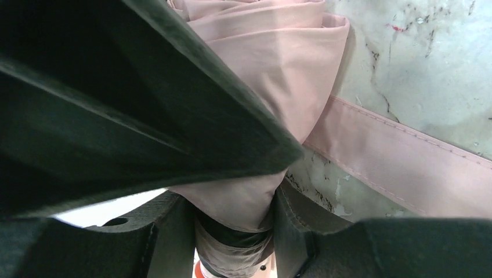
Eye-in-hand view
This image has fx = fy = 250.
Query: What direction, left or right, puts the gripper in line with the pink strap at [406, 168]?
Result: Right, that's it.
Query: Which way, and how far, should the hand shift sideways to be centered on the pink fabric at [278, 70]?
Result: 0.7in to the right.
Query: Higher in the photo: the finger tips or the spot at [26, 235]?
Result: The finger tips are higher in the photo.
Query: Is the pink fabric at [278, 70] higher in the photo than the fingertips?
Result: Yes.
